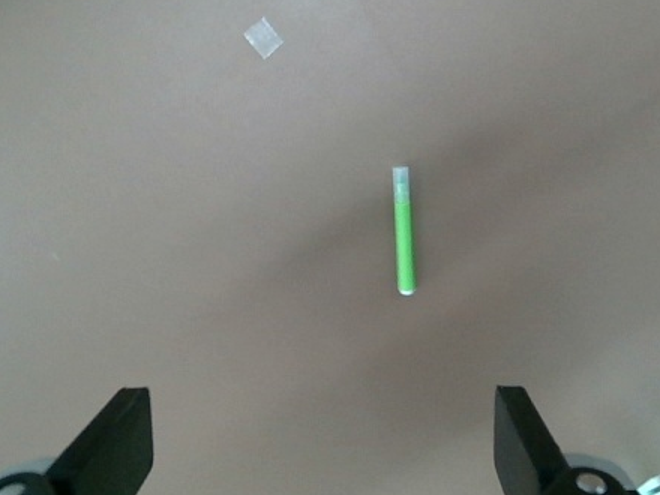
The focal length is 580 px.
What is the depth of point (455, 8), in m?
0.54
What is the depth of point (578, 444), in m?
0.64
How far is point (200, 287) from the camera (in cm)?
59.1
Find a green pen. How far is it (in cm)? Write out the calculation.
Position in the image: (402, 173)
Endpoints: (401, 166), (406, 294)
Span in pixels = sqrt((406 - 401)^2 + (294 - 166)^2) = 128 px
True span: about 13.0 cm
Distance from the camera = focal length * true span / span in pixels = 580 * 13.0 / 128 = 58.9 cm
